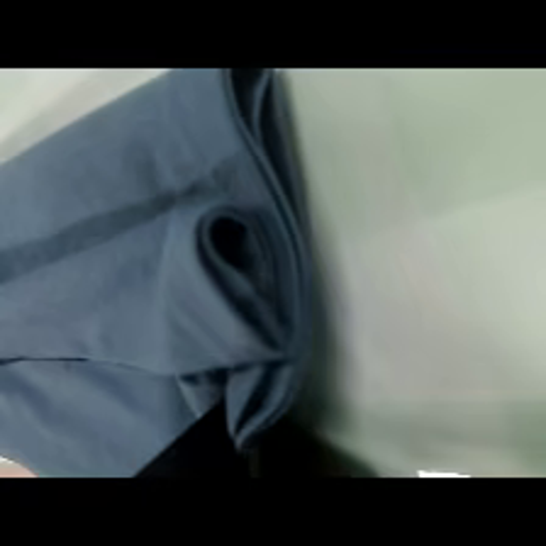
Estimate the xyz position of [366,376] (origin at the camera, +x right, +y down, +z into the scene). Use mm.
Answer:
(34, 19, 146)

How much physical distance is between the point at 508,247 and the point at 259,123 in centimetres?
6.3

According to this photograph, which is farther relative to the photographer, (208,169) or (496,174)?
(208,169)

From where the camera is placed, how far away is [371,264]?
131 millimetres

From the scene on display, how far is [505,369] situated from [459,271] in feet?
0.077

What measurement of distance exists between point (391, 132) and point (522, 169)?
0.087ft

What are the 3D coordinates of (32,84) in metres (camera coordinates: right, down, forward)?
(-0.070, -0.075, 0.192)

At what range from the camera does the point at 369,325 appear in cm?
13.9

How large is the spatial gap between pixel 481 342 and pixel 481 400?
0.050 ft

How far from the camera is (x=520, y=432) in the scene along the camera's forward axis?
4.86 inches

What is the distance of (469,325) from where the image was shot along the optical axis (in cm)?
12.1

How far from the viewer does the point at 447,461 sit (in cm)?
14.0

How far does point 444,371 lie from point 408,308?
0.017 m

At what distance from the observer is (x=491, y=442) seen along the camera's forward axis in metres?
0.129

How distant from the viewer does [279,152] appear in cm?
13.6

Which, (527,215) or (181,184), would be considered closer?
(527,215)

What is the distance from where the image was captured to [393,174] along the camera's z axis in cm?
11.9

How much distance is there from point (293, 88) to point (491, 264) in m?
0.058

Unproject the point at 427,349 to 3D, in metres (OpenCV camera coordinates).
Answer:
(0.045, 0.011, 0.131)

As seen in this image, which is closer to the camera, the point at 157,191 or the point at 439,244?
the point at 439,244

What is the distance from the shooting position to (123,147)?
6.48 inches
